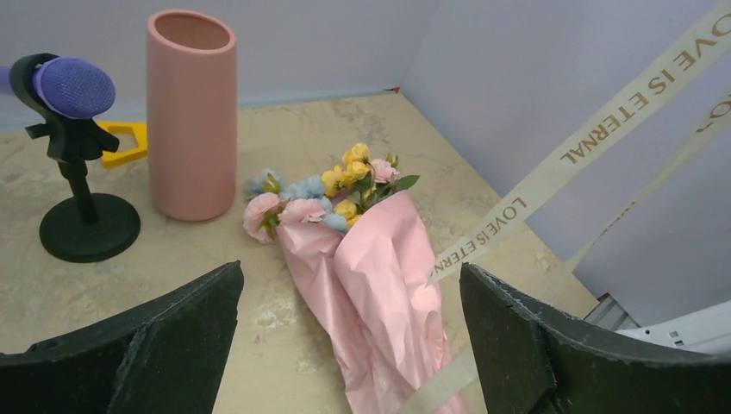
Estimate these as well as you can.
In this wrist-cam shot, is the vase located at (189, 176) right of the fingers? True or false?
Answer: false
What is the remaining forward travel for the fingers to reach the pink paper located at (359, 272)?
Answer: Approx. 16.7 centimeters.
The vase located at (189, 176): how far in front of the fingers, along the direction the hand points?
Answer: Approximately 27.7 centimeters.
